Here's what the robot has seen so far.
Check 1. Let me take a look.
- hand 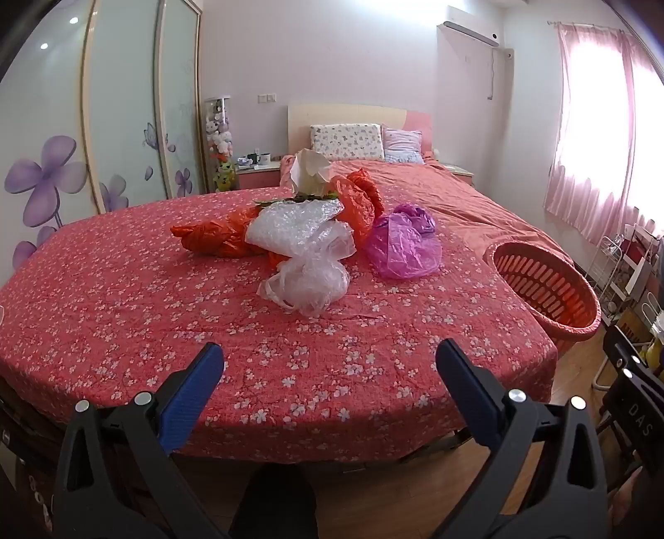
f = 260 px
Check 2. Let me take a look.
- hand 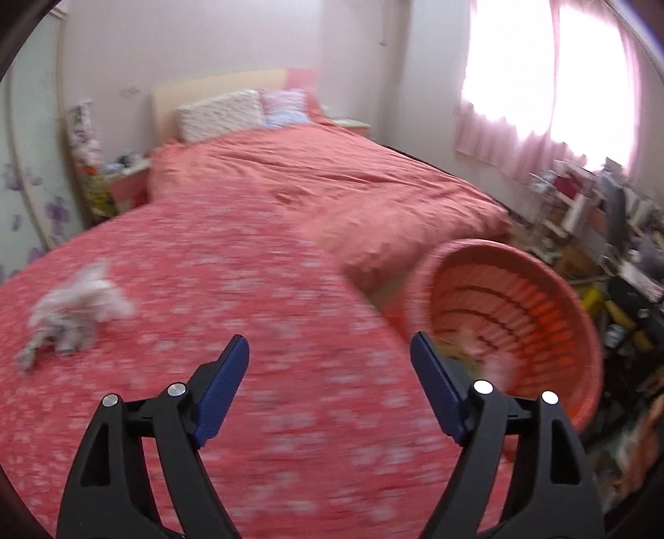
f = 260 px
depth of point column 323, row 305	21 cm
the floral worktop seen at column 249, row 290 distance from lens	22 cm
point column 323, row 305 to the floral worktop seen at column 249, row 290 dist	7 cm
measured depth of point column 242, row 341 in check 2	10 cm
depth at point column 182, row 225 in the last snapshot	30 cm
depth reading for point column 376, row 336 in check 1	24 cm
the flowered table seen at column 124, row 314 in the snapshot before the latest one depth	24 cm
